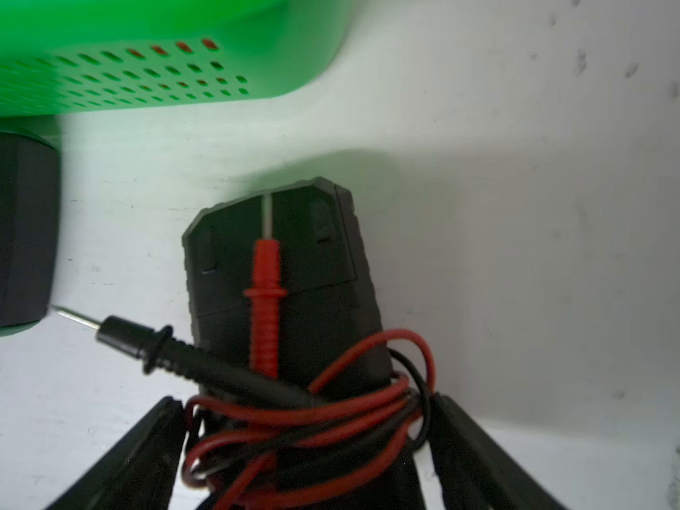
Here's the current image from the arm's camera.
fingertips to the black multimeter seen at x=318, y=264 ... 4.4 cm
